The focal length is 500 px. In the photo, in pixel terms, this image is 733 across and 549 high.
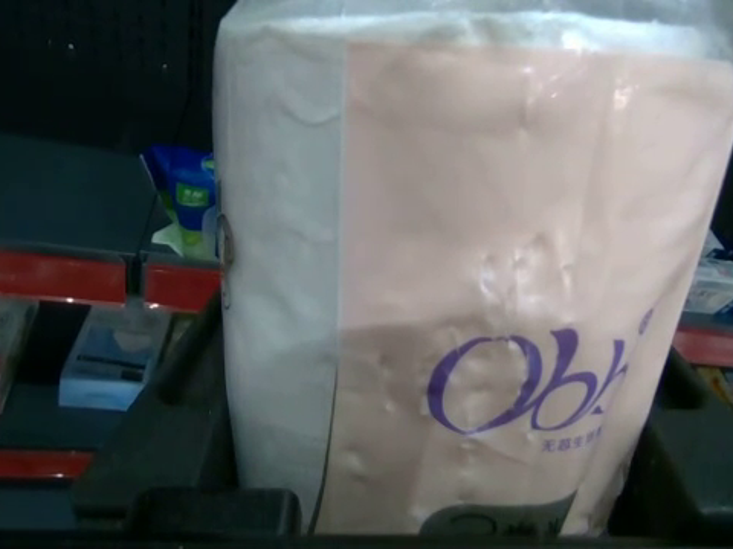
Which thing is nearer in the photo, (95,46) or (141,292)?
(141,292)

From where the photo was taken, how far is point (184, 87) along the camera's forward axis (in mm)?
583

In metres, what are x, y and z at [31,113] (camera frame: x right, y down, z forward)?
(-0.335, -0.161, 0.497)

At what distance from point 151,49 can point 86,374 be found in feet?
1.49

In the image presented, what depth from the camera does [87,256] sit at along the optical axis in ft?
1.30

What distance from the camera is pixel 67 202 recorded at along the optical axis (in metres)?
0.43

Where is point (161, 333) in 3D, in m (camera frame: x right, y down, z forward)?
(-0.318, 0.092, 0.773)

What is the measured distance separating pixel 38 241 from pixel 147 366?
1.273 feet

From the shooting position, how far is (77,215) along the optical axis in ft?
1.38

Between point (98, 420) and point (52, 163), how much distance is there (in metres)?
0.41

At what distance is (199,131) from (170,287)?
0.21 meters

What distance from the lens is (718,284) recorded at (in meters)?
0.53

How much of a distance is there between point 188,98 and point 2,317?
0.45 meters

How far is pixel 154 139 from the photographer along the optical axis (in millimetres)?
516

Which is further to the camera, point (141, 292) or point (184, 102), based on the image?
point (184, 102)

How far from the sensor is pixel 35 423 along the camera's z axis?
0.69 meters

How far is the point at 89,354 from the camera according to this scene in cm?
73.0

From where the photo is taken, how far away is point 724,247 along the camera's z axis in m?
0.59

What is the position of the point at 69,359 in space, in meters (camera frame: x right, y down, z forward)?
(-0.429, 0.123, 0.719)

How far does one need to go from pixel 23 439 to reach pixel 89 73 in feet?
1.61
